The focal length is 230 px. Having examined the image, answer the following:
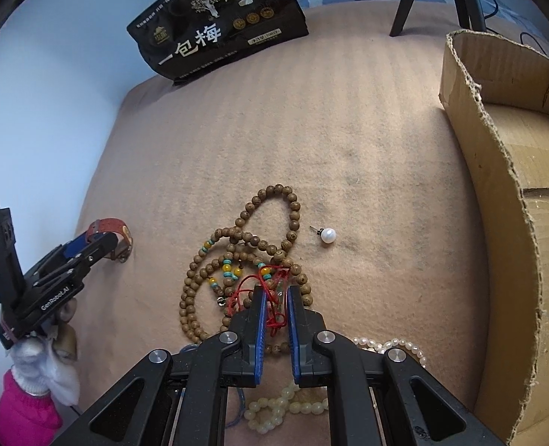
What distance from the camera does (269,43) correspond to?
244mm

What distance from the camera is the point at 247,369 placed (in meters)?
0.065

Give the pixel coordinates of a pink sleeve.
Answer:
(23, 414)

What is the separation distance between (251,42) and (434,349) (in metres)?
0.369

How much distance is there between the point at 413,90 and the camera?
0.462 feet

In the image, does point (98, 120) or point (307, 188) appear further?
point (98, 120)

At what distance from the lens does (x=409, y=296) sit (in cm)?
10.4

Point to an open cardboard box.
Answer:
(505, 172)

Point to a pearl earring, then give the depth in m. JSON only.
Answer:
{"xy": [327, 234], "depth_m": 0.131}

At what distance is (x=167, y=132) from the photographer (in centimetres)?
27.2

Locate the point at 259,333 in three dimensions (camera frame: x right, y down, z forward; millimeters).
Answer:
(-6, 43, 82)

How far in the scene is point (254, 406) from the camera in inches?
4.57

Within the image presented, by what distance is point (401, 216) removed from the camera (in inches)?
4.71

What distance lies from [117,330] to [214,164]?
0.221 m

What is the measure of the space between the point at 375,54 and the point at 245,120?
0.154 meters

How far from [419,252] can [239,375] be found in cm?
10.9

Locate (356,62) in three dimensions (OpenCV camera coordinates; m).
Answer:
(0.079, -0.160, 0.176)

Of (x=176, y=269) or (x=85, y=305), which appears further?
(x=85, y=305)

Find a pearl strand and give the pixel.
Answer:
[393,343]

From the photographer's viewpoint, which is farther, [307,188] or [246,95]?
[246,95]

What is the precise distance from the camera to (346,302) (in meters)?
0.118

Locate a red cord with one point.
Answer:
[272,323]
